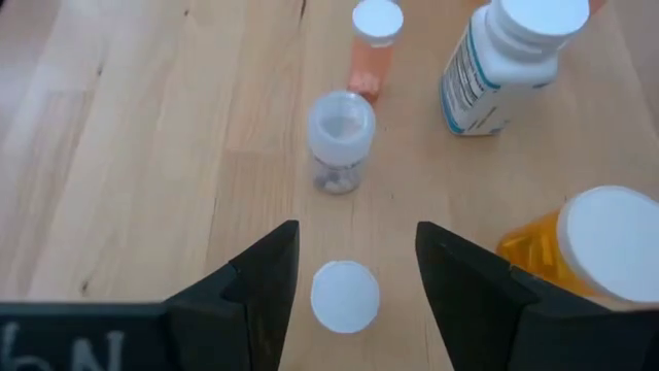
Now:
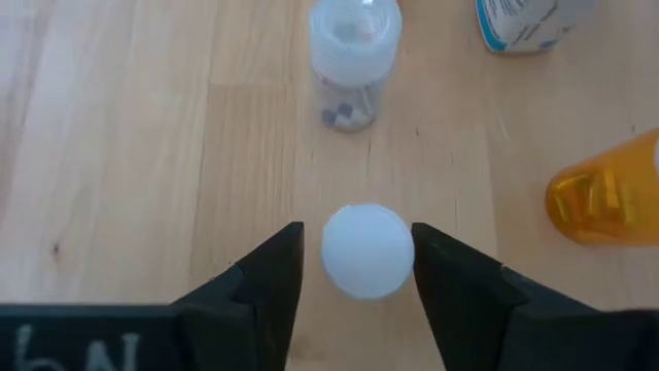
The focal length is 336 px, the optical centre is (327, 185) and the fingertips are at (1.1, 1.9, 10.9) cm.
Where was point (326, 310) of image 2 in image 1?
[313, 344]
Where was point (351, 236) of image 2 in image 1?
[335, 284]
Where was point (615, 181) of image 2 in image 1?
[549, 243]
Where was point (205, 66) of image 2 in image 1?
[221, 135]
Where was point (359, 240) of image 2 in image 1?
[341, 287]
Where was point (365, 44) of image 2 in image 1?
[348, 139]
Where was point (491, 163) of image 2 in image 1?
[451, 223]
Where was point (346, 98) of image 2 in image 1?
[334, 171]
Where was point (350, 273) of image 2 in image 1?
[333, 312]
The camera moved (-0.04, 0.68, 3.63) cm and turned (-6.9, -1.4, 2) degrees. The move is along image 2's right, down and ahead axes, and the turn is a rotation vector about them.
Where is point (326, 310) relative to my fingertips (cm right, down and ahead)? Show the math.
Same point in image 1: (313, 344)
Lens distortion: small
Without the rotation = (313, 344) rotated by (6.9, 1.4, -2) degrees = (326, 297)
Disparity in y = 297 − 310 = -13 px
Pixels from centre = 297 − 185 = 112 px
Depth = (focal length × move down − pixels from centre × move ahead) / disparity = (336 × 0.68 − 112 × 3.63) / (-13) = (228.48 − 406.56) / (-13) = -178.08 / (-13) = 13.7 cm
Right of the camera = (x − centre x) × depth / focal length = (326 − 327) × 13.7 / 336 = 0.0 cm
Down from the camera = (y − centre y) × depth / focal length = (310 − 185) × 13.7 / 336 = 5.1 cm
From the fingertips = (right, down, depth) − fingertips = (0.0, 5.1, 13.7) − (1.1, 1.9, 10.9) = (-1.1, 3.2, 2.8) cm
Is that point where the fingertips would close? no
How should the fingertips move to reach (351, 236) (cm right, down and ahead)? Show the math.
Same point in image 1: (335, 284)
Lens distortion: small
Without the rotation = (335, 284) rotated by (6.9, 1.4, -2) degrees = (346, 241)
Disparity in x = 346 − 351 = -5 px, too small to triangulate
Depth by eye ≈ 9.3 cm
Right of the camera = (x − centre x) × depth / focal length = (351 − 327) × 9.3 / 336 = 0.7 cm
Down from the camera = (y − centre y) × depth / focal length = (236 − 185) × 9.3 / 336 = 1.4 cm
From the fingertips = (right, down, depth) − fingertips = (0.7, 1.4, 9.3) − (1.1, 1.9, 10.9) = (-0.4, -0.5, -1.6) cm
Is that point where the fingertips would close? yes
